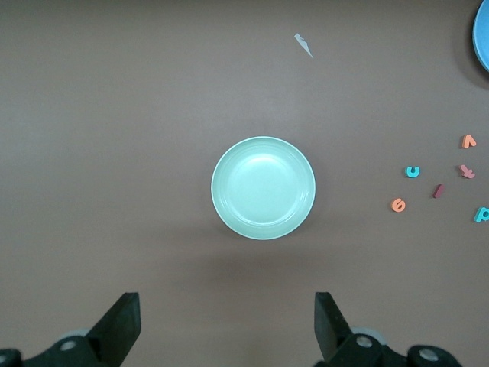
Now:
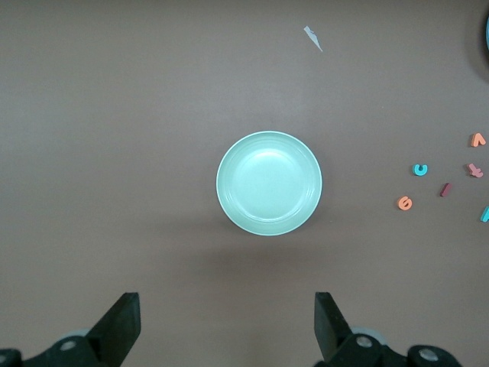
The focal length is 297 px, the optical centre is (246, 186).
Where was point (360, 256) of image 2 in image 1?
[355, 259]
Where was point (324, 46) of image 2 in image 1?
[314, 52]
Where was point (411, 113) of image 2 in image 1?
[402, 116]
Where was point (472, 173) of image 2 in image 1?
[464, 174]
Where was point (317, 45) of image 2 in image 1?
[308, 51]
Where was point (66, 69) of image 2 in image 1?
[62, 80]
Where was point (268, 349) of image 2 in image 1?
[266, 354]
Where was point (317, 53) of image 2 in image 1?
[308, 60]
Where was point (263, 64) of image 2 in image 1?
[255, 71]
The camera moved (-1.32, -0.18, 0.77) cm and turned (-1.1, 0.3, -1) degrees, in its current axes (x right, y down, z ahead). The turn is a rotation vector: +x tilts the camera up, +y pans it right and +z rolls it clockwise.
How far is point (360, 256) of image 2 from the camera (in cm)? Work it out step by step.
In image 1: (355, 259)
Lens distortion: small
Corrected for the turn = (355, 259) rotated by (1.1, -0.3, 1) degrees = (352, 255)
Disparity in x = 352 - 360 = -8 px, too small to triangulate
Depth by eye ≈ 59.2 cm
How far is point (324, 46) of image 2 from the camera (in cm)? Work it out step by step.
In image 1: (314, 52)
Lens distortion: small
Corrected for the turn = (314, 52) rotated by (1.1, -0.3, 1) degrees = (315, 46)
Disparity in x = 315 - 324 = -9 px, too small to triangulate
Depth by eye ≈ 54.7 cm
